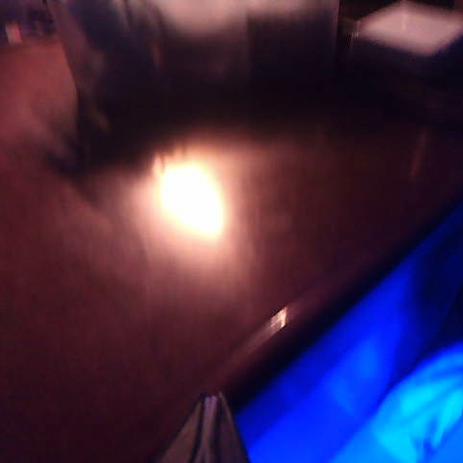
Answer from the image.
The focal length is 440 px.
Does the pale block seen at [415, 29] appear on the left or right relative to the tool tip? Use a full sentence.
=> The lateral correction needed for the pale block seen at [415, 29] is to the right.
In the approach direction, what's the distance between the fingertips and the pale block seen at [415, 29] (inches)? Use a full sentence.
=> Along the gripper's pointing direction, the pale block seen at [415, 29] lies ahead of the fingertips by 13.7 in.
